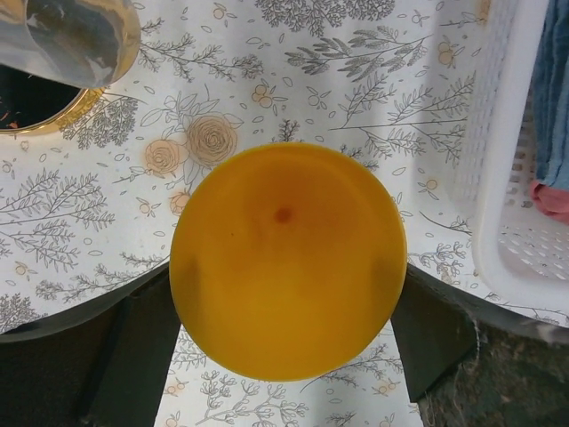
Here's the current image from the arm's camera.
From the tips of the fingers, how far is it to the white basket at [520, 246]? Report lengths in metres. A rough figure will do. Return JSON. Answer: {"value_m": 0.18}
